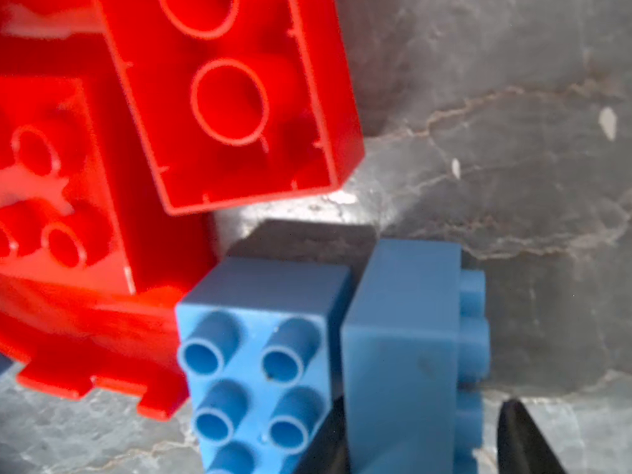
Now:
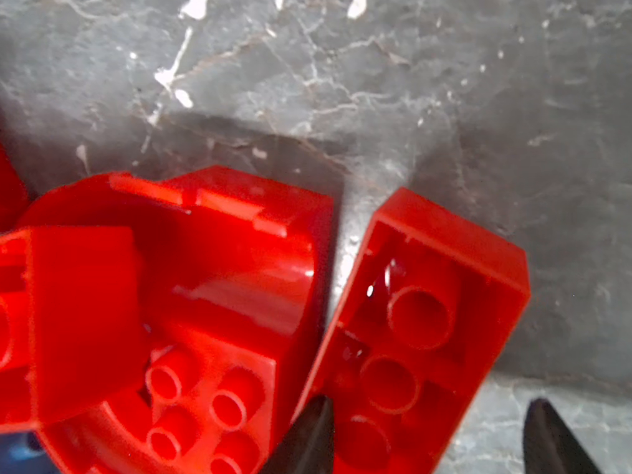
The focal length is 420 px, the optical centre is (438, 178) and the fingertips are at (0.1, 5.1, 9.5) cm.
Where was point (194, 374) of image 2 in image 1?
[6, 135]
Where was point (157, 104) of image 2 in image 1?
out of view
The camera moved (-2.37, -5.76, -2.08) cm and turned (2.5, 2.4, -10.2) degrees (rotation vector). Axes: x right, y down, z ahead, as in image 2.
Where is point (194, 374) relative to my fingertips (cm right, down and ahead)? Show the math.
Same point in image 1: (6, 135)
Lens distortion: small
Without the rotation = (6, 135) rotated by (-2.5, -2.4, 10.2) degrees = (-15, 72)
Parallax in y = 72 - 374 = -302 px
Pixels from centre = 72 - 178 = -106 px
Depth = (focal length * move down - pixels from centre * move ahead) / parallax = (420 * (-5.76) - (-106) * (-2.08)) / (-302) = (-2419.2 - 220.48) / (-302) = -2639.68 / (-302) = 8.7 cm
Right of the camera ~ -5.1 cm
Down from the camera ~ 3.8 cm
Offset = (right, down, depth) - fingertips = (-5.1, 3.8, 8.7) - (0.1, 5.1, 9.5) = (-5.2, -1.3, -0.8) cm
Is that point where the fingertips would close? no
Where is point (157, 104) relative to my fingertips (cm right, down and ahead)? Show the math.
Same point in image 1: out of view, so can't triangulate
Depth ~ 9.9 cm
Right of the camera ~ -6.6 cm
Down from the camera ~ -1.6 cm
Offset = (right, down, depth) - fingertips = (-6.6, -1.6, 9.9) - (0.1, 5.1, 9.5) = (-6.7, -6.7, 0.4) cm
Is that point where the fingertips would close? no
